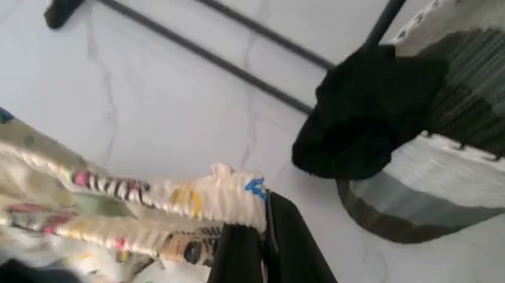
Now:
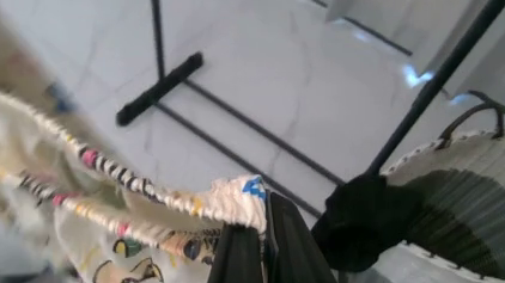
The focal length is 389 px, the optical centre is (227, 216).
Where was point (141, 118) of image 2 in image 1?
[78, 16]
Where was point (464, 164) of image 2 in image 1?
[492, 17]
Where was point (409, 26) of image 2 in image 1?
out of view
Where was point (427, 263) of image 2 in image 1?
[455, 157]
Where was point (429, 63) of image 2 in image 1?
out of view
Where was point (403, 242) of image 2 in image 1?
[424, 134]
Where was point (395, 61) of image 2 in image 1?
out of view
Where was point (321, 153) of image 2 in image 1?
[305, 33]
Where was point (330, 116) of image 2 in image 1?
out of view
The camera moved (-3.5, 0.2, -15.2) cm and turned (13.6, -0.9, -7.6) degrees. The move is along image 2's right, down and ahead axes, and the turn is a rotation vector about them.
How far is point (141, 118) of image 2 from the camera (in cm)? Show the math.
In image 1: (78, 16)
Lens distortion: small
Without the rotation = (78, 16) rotated by (-13.6, 0.9, 7.6) degrees = (117, 107)
Shift in x = 117 - 141 = -24 px
Pixels from centre = 117 - 227 = -110 px
Depth = (focal length · move right - pixels from centre · move ahead) / shift = (389 · (-3.5) - (-110) · (-15.2)) / (-24) = (-1361.5 - 1672) / (-24) = -3033.5 / (-24) = 126.4 cm
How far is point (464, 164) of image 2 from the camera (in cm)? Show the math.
In image 1: (492, 17)
Lens distortion: too large to triangulate
Depth by eye ≈ 85.3 cm
